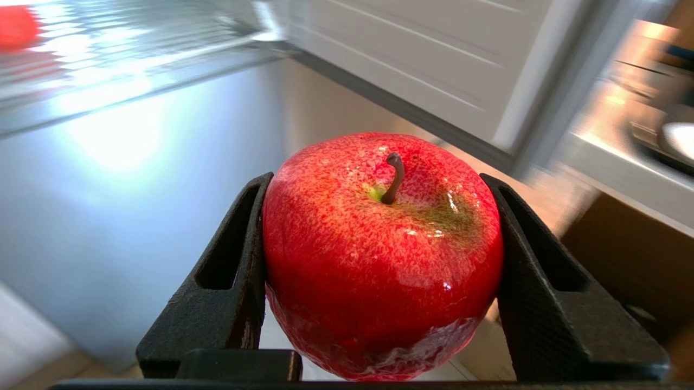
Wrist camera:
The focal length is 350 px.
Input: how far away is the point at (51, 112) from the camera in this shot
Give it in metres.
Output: 0.528 m, roughly.
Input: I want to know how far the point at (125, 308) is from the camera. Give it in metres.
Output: About 0.828 m.
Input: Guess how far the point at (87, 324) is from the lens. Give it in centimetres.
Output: It's about 78.4 cm away.
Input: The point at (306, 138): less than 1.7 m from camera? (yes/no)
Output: Yes.
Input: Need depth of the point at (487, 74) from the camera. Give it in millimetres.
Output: About 387 mm from the camera.
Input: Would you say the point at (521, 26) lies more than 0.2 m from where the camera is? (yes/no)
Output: Yes.
